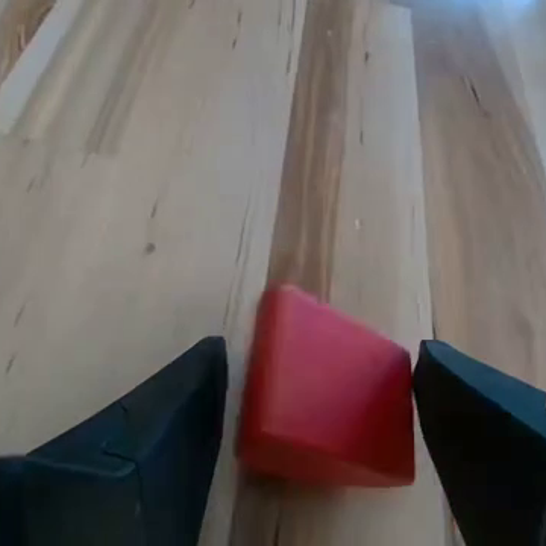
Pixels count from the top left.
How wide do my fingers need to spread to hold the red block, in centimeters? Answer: 3.4
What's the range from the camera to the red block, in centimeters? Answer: 9.2
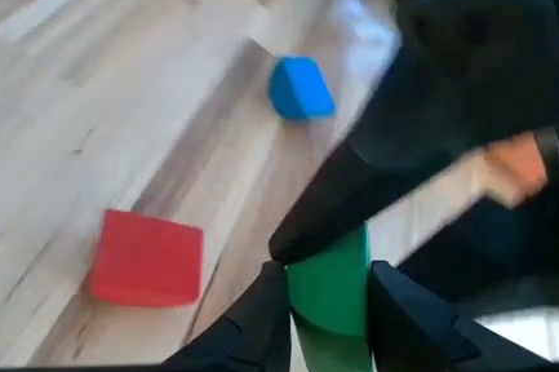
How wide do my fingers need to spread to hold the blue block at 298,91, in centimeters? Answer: 3.5
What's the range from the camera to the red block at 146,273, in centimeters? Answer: 14.9
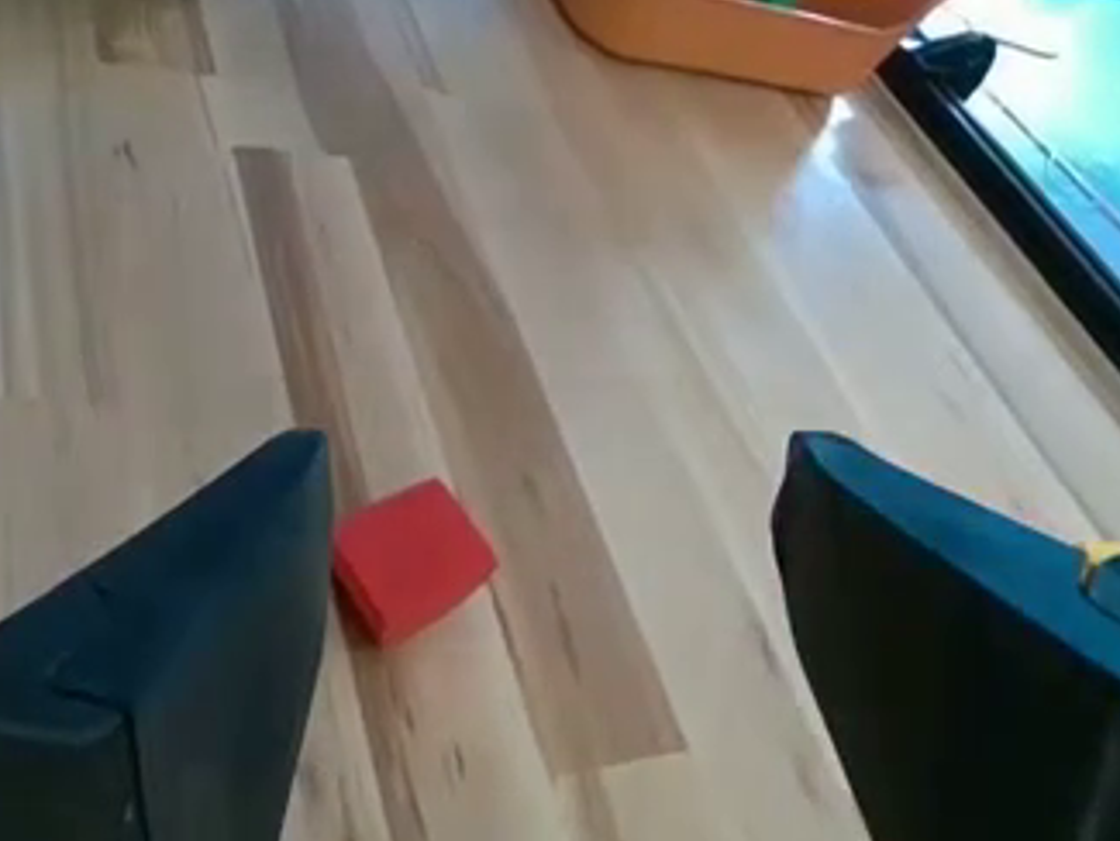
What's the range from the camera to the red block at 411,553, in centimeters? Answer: 28.1
